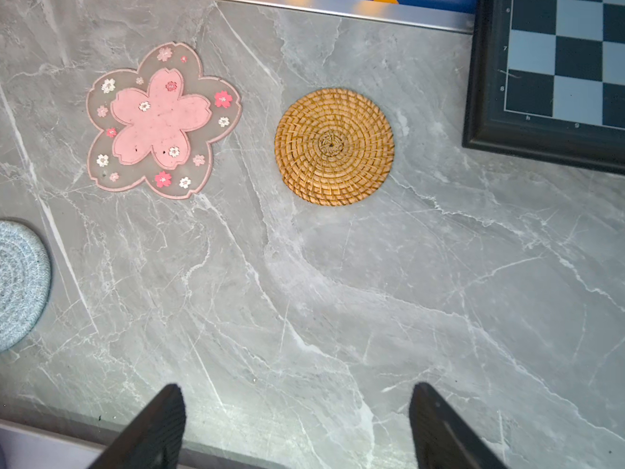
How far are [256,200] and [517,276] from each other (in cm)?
22.5

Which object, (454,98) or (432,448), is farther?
(454,98)

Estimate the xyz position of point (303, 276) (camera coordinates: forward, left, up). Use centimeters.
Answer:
(27.1, 0.9, -3.3)

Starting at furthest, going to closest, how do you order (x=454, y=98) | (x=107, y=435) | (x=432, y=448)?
1. (x=454, y=98)
2. (x=107, y=435)
3. (x=432, y=448)

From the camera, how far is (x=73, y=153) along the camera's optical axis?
292 millimetres

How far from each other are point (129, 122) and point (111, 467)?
0.304 meters

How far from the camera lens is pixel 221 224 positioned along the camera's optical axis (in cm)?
27.9

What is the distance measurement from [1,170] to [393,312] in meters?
0.384

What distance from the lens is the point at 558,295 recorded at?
268mm

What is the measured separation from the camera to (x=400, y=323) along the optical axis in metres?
0.265

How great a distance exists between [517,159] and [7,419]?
0.475 metres

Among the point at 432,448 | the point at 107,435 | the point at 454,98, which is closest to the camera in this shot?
the point at 432,448

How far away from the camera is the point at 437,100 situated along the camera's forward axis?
0.298 m

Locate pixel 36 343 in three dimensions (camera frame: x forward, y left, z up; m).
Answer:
(0.265, 0.235, -0.087)

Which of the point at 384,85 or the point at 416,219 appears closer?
the point at 416,219

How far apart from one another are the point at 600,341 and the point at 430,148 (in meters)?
0.190

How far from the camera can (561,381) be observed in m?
0.257

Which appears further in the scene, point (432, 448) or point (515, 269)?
point (515, 269)

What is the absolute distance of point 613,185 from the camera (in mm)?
282

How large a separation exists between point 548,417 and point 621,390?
0.058 metres

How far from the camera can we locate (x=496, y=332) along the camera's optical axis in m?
0.263

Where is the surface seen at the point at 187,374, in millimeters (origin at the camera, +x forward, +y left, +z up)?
(258, 102, -105)

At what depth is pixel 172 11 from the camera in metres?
0.318
